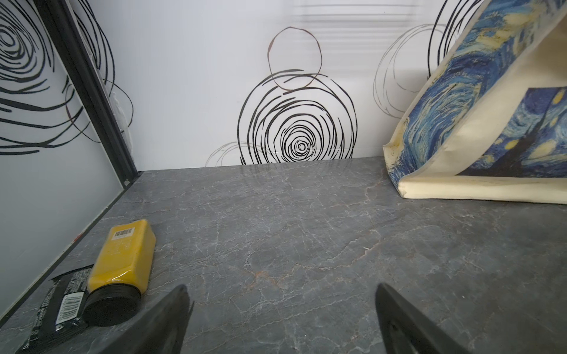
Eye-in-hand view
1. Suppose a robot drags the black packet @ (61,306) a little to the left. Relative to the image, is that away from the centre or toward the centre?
away from the centre
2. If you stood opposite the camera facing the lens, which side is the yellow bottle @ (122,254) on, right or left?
right
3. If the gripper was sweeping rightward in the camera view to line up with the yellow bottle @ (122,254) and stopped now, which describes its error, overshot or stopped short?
overshot
